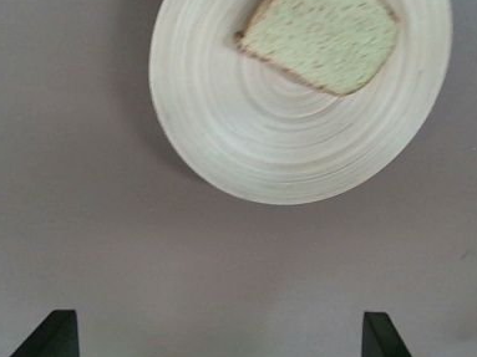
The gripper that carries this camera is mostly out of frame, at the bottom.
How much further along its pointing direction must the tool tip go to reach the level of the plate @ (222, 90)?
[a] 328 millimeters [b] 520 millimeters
a
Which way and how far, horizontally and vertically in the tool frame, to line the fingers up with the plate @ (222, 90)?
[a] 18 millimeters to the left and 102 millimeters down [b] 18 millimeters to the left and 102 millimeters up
b
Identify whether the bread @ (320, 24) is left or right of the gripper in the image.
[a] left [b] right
b
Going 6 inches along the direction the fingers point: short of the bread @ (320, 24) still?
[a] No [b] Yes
b
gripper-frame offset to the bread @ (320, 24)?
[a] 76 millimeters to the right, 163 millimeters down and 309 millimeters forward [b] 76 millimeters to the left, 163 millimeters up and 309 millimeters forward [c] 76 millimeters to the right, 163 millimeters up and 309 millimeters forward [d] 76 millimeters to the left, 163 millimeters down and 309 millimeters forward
c
